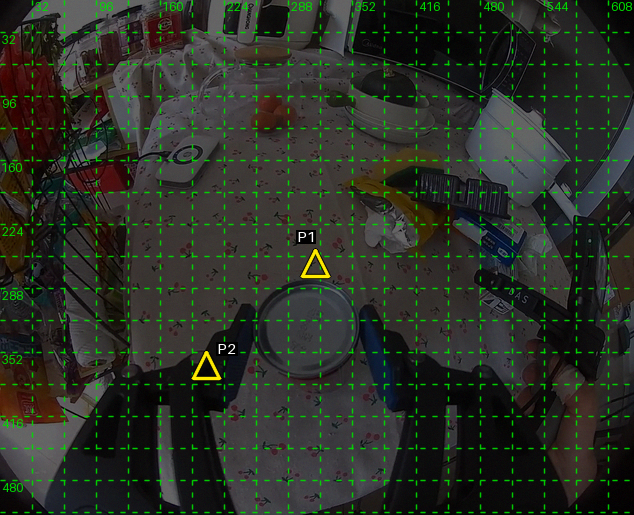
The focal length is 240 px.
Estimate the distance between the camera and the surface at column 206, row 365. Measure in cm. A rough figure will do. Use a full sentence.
From the lens, the surface at column 206, row 365 is about 7cm away.

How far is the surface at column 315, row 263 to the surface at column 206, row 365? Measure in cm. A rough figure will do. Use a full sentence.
The estimated distance from the surface at column 206, row 365 to the surface at column 315, row 263 is 17cm.

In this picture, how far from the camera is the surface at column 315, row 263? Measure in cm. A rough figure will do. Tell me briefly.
The surface at column 315, row 263 sits 23cm from the camera.

